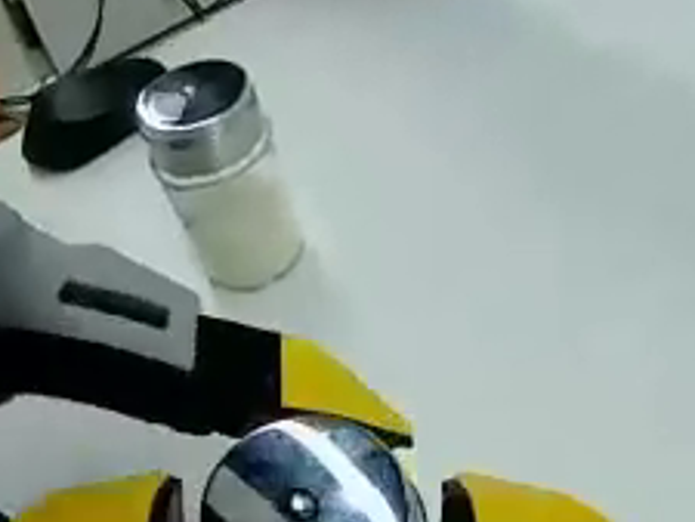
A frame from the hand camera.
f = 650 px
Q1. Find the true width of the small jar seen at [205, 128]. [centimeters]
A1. 4.2 cm

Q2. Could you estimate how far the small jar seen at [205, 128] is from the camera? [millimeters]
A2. 218 mm

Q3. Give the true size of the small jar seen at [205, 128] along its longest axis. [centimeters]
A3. 9.4 cm

